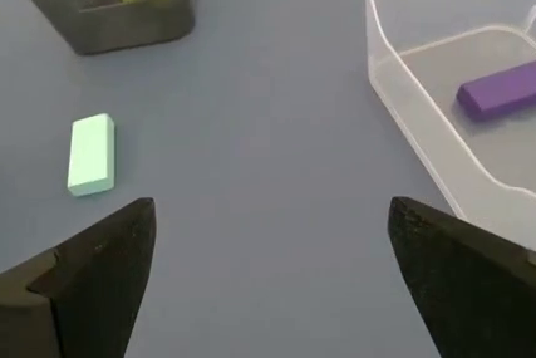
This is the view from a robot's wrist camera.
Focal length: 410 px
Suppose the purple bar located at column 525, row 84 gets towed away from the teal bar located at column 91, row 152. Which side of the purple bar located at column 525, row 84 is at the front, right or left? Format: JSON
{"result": "right"}

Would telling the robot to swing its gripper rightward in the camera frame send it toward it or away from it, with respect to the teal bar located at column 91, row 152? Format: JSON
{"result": "away from it"}

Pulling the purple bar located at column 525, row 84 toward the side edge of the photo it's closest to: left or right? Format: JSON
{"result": "right"}

